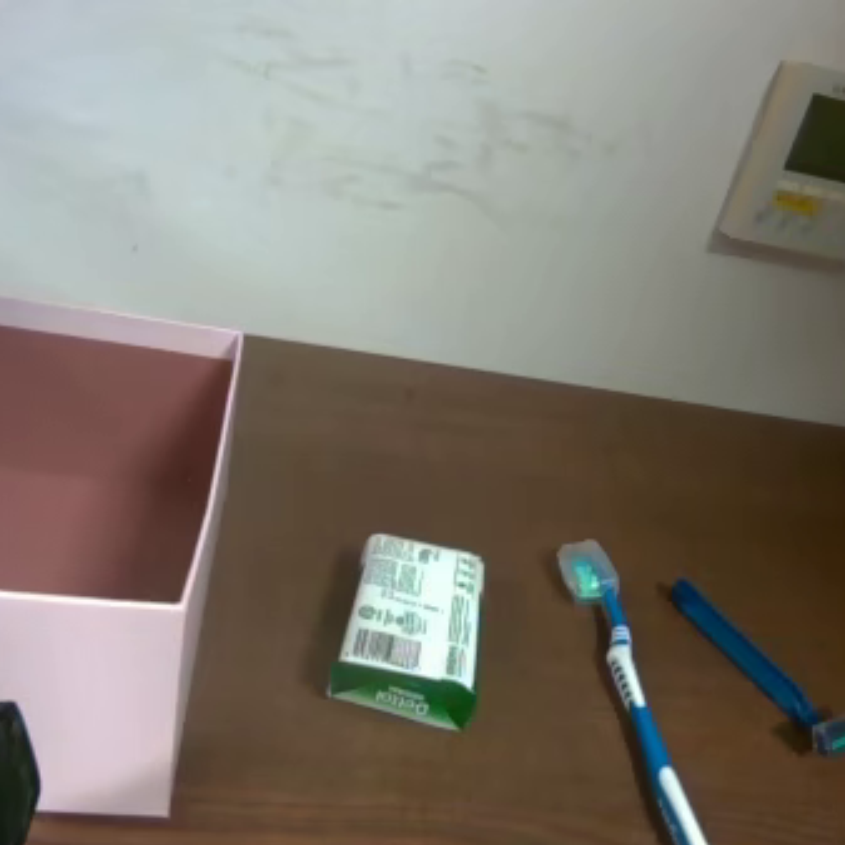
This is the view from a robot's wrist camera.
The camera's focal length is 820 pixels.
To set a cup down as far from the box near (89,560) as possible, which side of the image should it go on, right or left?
right
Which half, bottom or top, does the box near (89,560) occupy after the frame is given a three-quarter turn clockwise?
bottom
